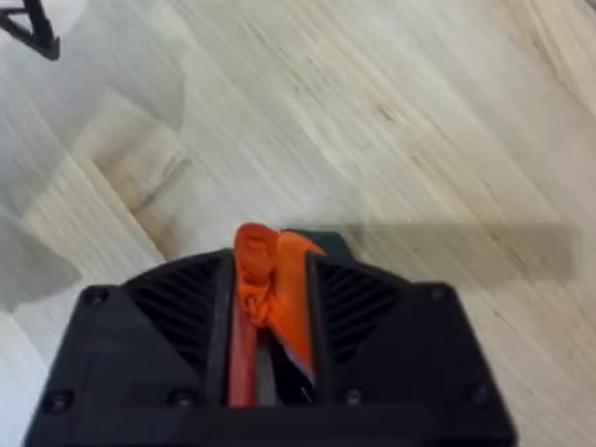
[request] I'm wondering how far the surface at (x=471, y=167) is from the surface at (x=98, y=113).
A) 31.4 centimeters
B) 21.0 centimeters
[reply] B
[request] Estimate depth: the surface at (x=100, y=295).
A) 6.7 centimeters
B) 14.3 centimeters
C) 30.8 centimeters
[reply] B
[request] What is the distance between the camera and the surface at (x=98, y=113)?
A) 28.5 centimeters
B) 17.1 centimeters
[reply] A
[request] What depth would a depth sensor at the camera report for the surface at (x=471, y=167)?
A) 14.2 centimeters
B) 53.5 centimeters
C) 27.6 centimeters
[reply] C
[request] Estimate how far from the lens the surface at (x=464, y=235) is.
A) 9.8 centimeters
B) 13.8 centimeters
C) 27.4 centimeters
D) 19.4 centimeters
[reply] C
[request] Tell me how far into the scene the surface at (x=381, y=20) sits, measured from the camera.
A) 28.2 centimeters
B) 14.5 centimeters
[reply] A
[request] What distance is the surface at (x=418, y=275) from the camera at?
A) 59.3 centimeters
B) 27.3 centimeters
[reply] B
